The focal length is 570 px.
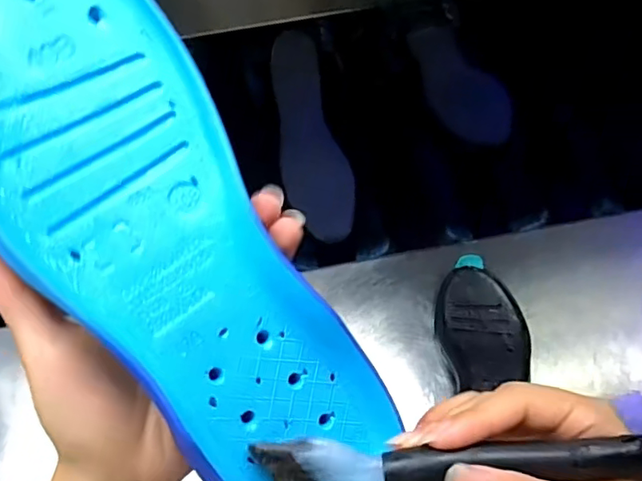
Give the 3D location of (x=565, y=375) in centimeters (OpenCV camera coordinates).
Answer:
(23.8, 13.3, 55.2)

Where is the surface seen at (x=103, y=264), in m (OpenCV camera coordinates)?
(-0.084, 0.010, 0.216)

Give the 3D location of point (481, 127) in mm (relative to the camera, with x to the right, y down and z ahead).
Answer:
(171, -120, 629)

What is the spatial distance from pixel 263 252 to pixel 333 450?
83mm

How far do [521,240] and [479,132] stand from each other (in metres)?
0.124

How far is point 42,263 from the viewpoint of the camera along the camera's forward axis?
20.5 cm

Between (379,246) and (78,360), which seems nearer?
(78,360)

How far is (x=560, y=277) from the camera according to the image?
591mm

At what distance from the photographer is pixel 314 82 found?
2.306 ft

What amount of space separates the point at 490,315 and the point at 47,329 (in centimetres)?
44.4

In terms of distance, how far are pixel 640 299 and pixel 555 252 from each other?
3.77 inches

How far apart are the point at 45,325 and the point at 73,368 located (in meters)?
0.020

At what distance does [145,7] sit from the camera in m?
0.234

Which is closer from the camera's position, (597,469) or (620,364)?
(597,469)

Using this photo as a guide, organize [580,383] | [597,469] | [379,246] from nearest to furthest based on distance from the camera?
[597,469] < [580,383] < [379,246]

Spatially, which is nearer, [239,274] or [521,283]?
[239,274]

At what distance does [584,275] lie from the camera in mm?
593

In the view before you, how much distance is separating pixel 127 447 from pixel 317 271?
397 mm

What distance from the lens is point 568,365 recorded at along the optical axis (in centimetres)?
55.5

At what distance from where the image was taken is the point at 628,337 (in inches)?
22.24

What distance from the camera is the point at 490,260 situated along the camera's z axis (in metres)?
0.608

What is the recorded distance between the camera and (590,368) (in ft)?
1.807

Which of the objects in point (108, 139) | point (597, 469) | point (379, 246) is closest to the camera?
point (597, 469)
